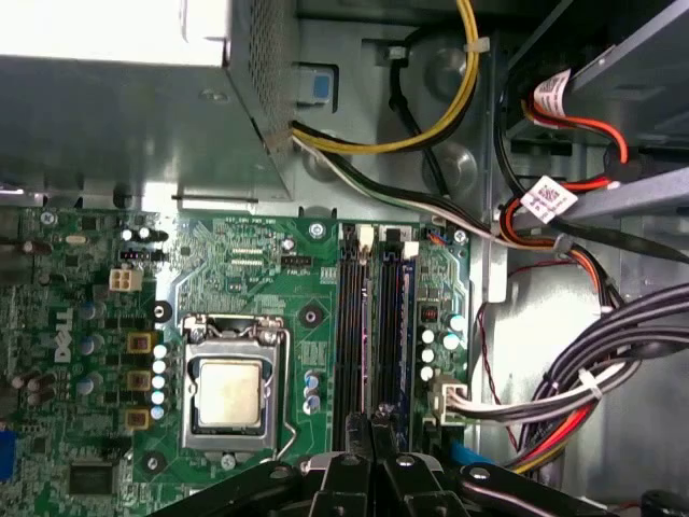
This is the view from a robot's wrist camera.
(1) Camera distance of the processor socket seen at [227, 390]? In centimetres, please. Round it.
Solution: 21
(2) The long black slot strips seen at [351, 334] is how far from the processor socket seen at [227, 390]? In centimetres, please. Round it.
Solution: 7
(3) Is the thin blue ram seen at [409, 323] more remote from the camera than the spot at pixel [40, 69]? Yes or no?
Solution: Yes
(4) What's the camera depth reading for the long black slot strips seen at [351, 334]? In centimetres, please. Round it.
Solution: 21
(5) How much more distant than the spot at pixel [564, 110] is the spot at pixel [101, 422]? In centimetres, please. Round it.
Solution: 5
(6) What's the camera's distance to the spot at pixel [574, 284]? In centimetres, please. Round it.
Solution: 24
